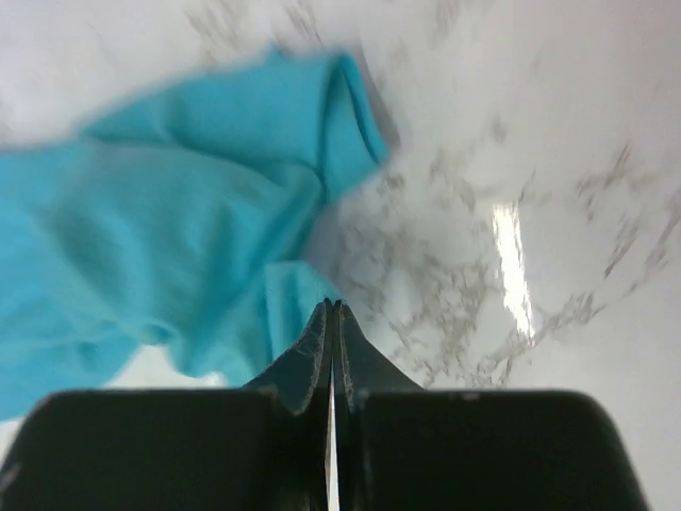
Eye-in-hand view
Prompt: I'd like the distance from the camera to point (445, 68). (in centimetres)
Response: The camera is 17 centimetres from point (445, 68).

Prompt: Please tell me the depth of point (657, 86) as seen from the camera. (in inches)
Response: Estimated at 6 inches.

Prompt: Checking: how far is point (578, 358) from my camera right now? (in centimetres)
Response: Point (578, 358) sits about 18 centimetres away.

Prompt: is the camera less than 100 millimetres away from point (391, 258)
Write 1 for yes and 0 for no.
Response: 0

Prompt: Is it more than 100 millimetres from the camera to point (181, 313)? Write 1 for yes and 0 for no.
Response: 1

